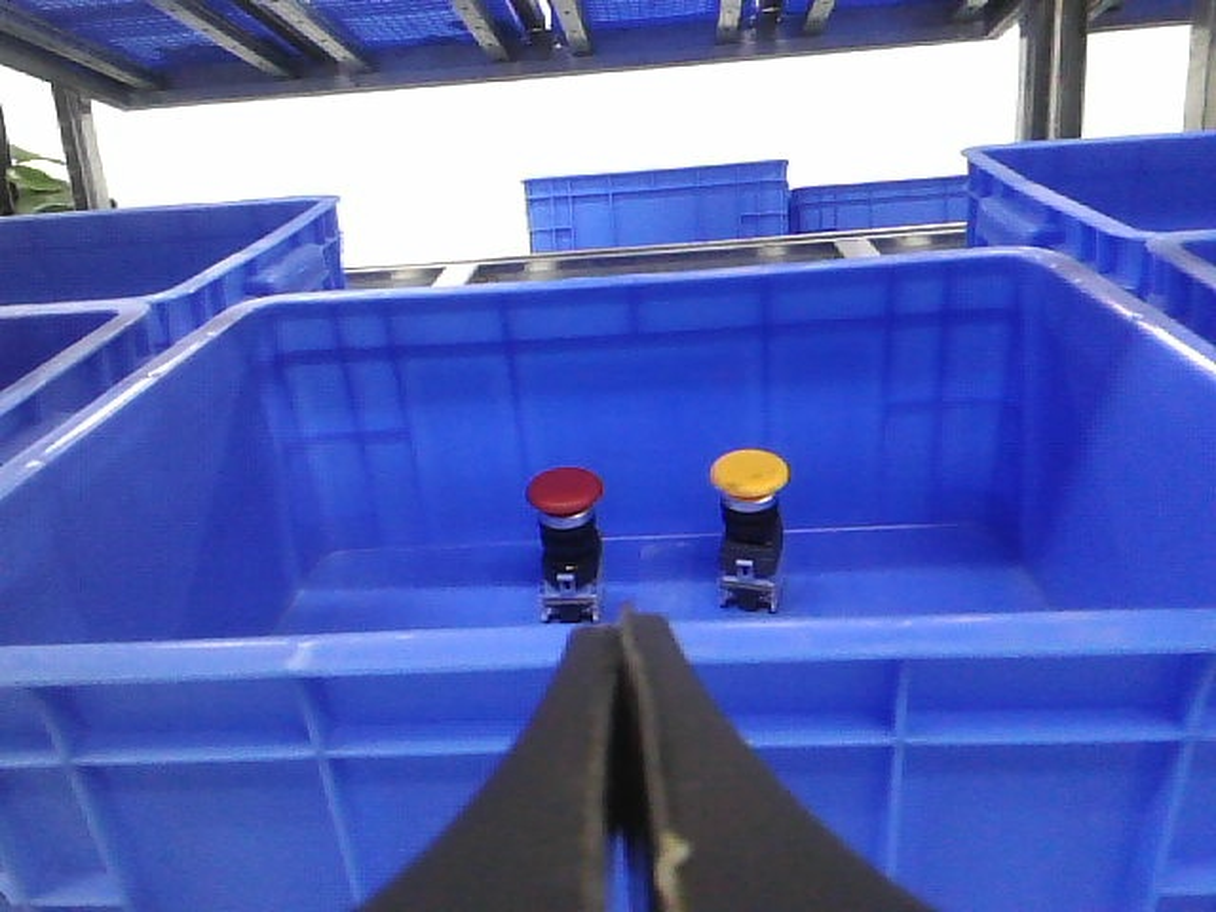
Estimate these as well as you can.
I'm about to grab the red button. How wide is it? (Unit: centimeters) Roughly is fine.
4 centimetres
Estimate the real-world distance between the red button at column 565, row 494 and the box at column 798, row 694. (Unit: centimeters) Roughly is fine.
25 centimetres
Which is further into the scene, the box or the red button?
The red button
